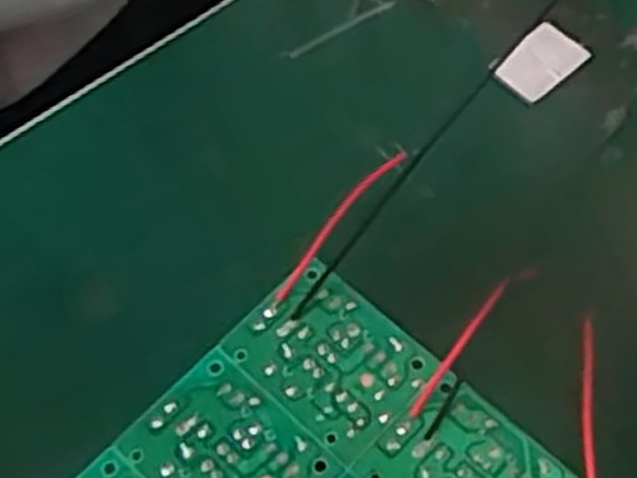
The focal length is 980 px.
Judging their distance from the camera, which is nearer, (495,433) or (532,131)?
(495,433)

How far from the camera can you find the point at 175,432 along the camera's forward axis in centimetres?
18.1

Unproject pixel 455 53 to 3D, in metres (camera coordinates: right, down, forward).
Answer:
(0.033, -0.045, 0.234)

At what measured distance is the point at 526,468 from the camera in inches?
6.69

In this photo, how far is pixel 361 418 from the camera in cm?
17.8

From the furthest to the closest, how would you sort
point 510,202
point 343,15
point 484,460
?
1. point 343,15
2. point 510,202
3. point 484,460

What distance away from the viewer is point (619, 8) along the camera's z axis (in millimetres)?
230

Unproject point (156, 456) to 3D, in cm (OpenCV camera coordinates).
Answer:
(-2.9, 3.9, 17.9)

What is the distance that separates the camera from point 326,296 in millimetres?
190

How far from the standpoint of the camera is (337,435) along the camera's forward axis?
0.177 m

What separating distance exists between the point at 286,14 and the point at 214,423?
112 mm

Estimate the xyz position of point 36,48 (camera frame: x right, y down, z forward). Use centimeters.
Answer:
(-10.2, -6.9, 36.8)

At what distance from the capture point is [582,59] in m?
0.227

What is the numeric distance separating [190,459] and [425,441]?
0.139ft

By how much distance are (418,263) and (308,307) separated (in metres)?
0.034

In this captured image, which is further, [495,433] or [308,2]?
[308,2]

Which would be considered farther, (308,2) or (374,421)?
(308,2)

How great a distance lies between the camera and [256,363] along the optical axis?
0.185 m

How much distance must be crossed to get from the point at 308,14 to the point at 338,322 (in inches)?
3.65

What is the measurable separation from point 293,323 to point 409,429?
3.0cm

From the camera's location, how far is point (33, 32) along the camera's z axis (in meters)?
0.360

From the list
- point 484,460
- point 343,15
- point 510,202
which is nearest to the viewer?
point 484,460

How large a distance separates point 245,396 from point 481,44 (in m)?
0.106
